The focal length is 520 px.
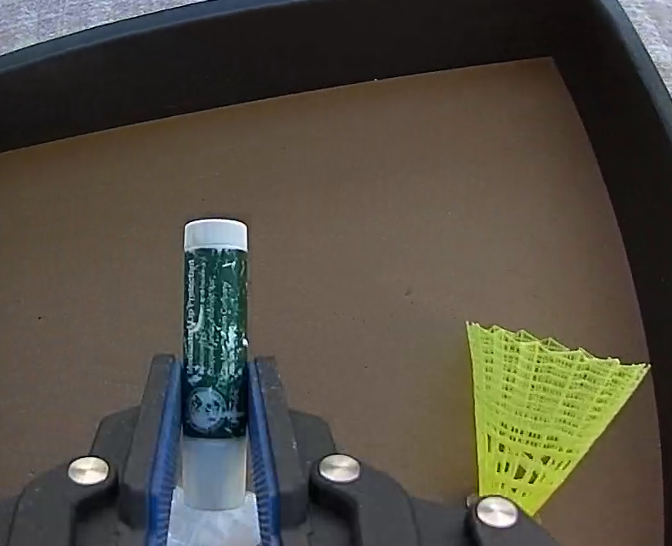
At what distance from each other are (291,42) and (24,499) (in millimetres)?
159

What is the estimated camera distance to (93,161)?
7.14 inches

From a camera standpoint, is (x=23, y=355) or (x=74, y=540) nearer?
(x=74, y=540)

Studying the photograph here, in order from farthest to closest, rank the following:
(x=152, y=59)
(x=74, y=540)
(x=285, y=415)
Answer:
(x=152, y=59), (x=285, y=415), (x=74, y=540)

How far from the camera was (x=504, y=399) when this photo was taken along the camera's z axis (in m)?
0.160

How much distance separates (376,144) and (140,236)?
9.3cm

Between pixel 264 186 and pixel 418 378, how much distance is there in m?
0.086

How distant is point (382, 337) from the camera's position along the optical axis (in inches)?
6.94

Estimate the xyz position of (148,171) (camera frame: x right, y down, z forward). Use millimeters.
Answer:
(-69, -38, 182)

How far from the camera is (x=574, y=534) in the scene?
0.545ft

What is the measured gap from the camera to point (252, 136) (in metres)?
0.188

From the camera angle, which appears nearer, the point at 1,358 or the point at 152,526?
the point at 152,526

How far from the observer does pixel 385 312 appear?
0.584 ft

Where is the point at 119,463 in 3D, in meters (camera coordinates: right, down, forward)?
(-0.034, 0.033, 0.078)

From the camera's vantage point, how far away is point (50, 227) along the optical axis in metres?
0.174

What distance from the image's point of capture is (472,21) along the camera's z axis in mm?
178

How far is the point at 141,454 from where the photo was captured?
8.0 cm

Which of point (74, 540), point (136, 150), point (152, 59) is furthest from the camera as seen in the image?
point (136, 150)

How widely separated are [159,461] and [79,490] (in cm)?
1.5

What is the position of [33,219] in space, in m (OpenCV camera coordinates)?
(-0.115, -0.020, 0.174)

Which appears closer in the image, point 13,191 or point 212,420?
point 212,420

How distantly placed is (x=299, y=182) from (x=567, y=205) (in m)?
0.107

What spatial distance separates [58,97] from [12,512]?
0.151 m
